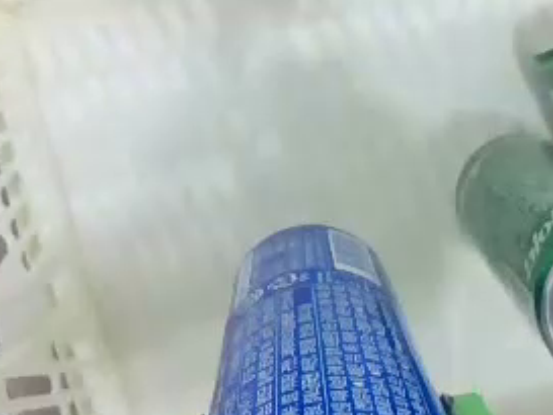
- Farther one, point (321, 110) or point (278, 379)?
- Point (321, 110)
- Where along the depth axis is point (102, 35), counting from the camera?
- 28.6 cm
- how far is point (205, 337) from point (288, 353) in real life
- 16.7 cm
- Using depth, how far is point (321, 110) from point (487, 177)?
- 7.2 cm
